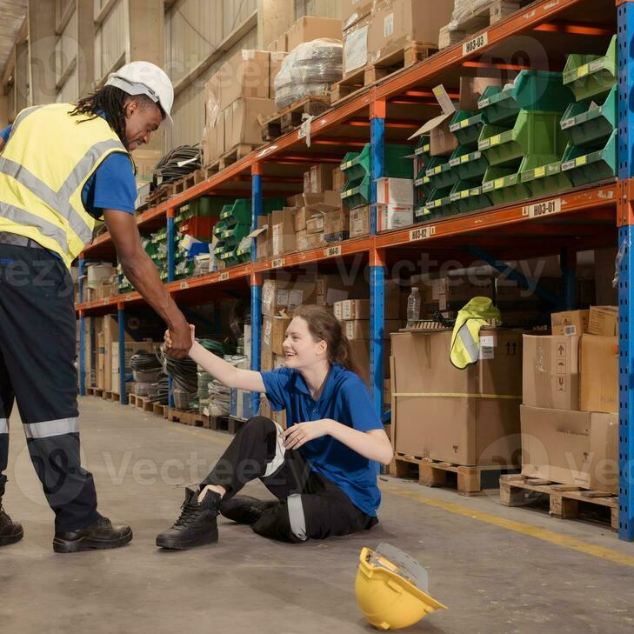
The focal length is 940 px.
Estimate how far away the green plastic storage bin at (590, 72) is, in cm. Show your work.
Opposite edges: (615, 36), (575, 100)
Actual size ≈ 36.4 cm
Size in pixels = √((615 − 575)² + (100 − 36)²) = 75 px
Distance from the camera = focal length × actual size ÷ size in pixels = 940 × 36.4 ÷ 75 = 456.2 cm
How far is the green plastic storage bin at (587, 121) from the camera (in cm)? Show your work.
Opposite edges: (560, 119), (617, 118)
Actual size ≈ 27.2 cm
Size in pixels = √((617 − 560)² + (119 − 118)²) = 57 px
Distance from the camera = focal length × actual size ÷ size in pixels = 940 × 27.2 ÷ 57 = 448.6 cm
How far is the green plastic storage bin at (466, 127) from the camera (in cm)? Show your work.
Opposite edges: (468, 110), (468, 150)
Actual size ≈ 23.3 cm
Size in pixels = 150 − 110 = 40 px
Distance from the camera = focal length × actual size ÷ size in pixels = 940 × 23.3 ÷ 40 = 547.5 cm
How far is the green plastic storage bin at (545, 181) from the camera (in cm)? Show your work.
Opposite edges: (523, 186), (565, 176)
Actual size ≈ 22.7 cm
Size in pixels = √((565 − 523)² + (186 − 176)²) = 43 px
Distance from the camera = focal length × actual size ÷ size in pixels = 940 × 22.7 ÷ 43 = 496.2 cm
